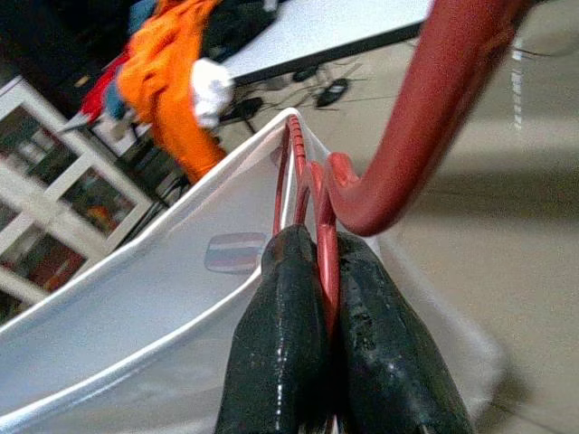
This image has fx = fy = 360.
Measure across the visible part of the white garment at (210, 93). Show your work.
Real size ≈ 7.9 cm
Opposite edges: (192, 93), (232, 93)
Size in the image = 232 − 192 = 40 px
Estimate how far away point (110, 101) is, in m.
0.84
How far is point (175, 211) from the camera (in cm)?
20.7
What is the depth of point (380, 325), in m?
0.06
